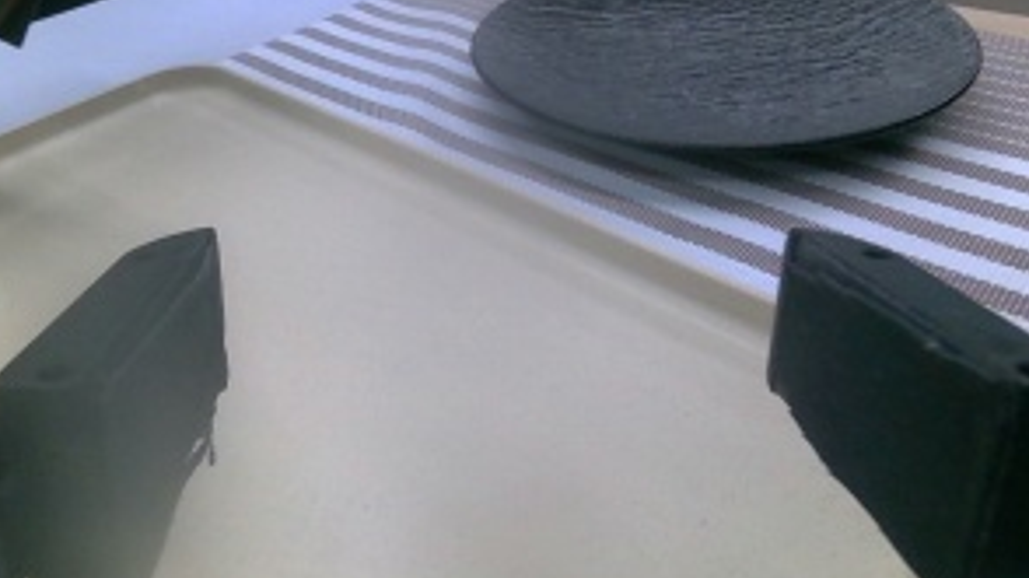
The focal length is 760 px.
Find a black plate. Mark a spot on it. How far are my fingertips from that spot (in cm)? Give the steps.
Where the fingertips would meet: at (489, 268), depth ≈ 11.2 cm
Black plate: at (712, 54), depth ≈ 34.9 cm
Forward = object depth − fingertip depth = 34.9 − 11.2 = 23.7 cm
Right of the fingertips ≈ 12.1 cm
Down from the fingertips ≈ -8.4 cm
Straight-line distance = √(forward² + right² + down²) = √(23.7² + 12.1² + (-8.4)²) = 27.9 cm
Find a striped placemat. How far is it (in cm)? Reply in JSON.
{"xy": [1016, 194], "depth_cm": 25.3}
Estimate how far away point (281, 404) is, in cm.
20.8
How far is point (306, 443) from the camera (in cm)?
19.7
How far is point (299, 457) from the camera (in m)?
0.193
